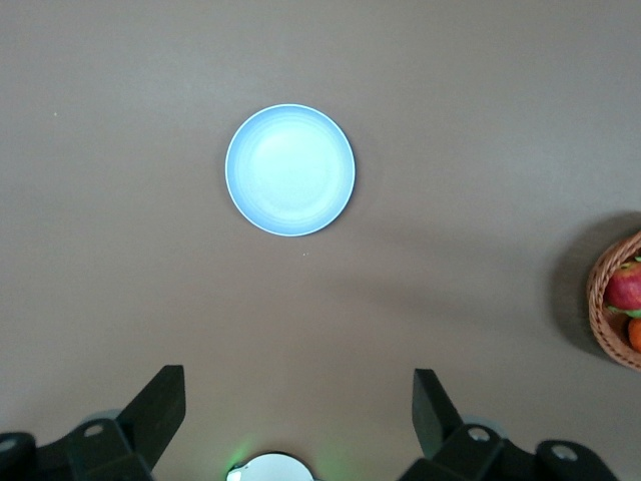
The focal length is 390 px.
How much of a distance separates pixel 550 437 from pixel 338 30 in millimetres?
795

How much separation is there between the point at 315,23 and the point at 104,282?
55.0 centimetres

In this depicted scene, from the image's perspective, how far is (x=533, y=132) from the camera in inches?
23.36

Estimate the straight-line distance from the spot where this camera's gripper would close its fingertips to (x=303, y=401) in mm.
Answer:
592

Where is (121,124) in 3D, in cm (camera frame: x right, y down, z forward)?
(-32.1, -19.2, 61.3)

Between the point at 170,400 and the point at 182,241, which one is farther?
the point at 182,241

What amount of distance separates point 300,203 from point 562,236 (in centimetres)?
42.8

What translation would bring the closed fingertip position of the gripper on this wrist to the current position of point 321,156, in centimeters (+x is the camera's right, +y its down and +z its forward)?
(0.6, -20.0, 44.2)

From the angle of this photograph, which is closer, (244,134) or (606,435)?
(244,134)

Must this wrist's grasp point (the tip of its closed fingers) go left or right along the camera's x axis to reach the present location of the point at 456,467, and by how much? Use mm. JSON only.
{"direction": "right", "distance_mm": 41}

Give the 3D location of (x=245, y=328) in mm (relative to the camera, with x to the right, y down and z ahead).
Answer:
(-137, 146, 684)

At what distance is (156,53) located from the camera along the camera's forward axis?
0.59 meters

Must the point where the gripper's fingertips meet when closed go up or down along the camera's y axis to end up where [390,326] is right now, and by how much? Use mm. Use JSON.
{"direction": "down", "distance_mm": 78}

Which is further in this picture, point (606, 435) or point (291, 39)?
point (606, 435)

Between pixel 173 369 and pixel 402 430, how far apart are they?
678 millimetres

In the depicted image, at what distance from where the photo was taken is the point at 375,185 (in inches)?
24.42

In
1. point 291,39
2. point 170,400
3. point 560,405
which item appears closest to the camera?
point 170,400

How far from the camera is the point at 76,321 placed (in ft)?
2.27

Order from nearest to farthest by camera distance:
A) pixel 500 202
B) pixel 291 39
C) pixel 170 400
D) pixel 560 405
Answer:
pixel 170 400 < pixel 291 39 < pixel 500 202 < pixel 560 405

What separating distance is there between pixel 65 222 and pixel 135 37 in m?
0.32

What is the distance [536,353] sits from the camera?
0.68 metres

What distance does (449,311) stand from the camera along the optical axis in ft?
2.17

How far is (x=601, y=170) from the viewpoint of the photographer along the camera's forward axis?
0.60 metres

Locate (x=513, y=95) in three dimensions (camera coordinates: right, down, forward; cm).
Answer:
(28.7, -22.6, 58.3)

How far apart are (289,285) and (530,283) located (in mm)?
404

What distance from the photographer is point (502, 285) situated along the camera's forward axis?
649 millimetres

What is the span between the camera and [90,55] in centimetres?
59.2
